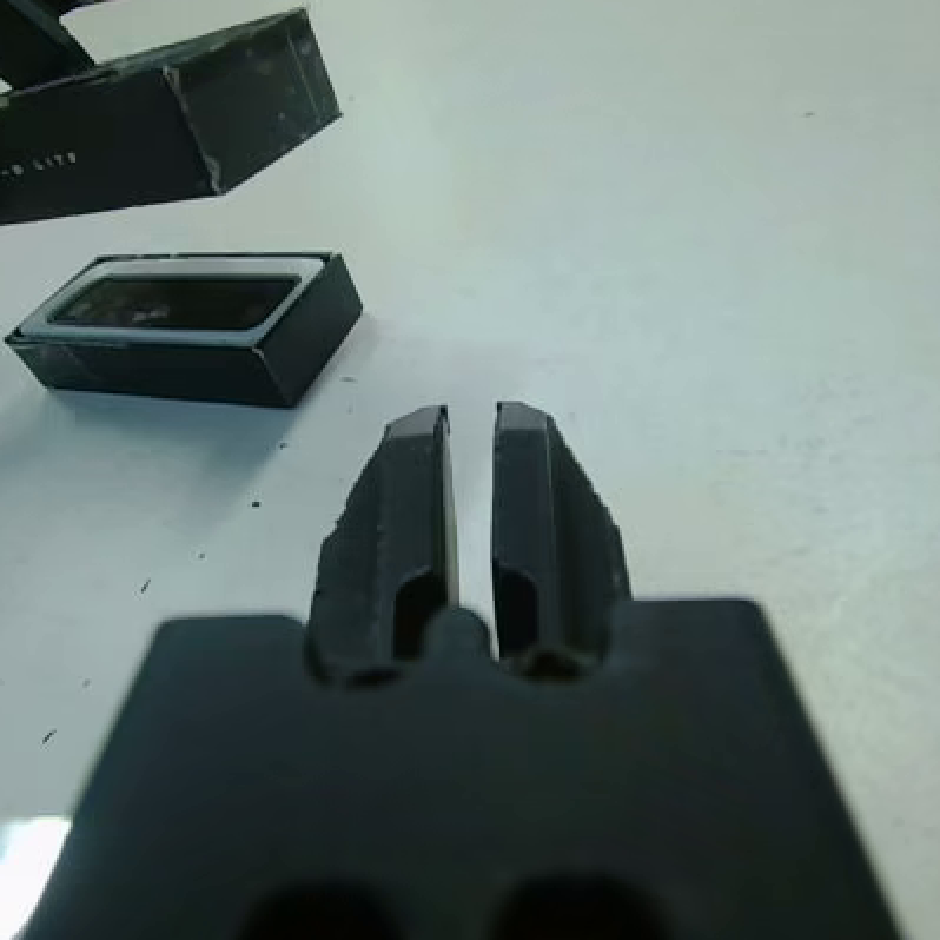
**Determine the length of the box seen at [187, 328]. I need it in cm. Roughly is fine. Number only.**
11

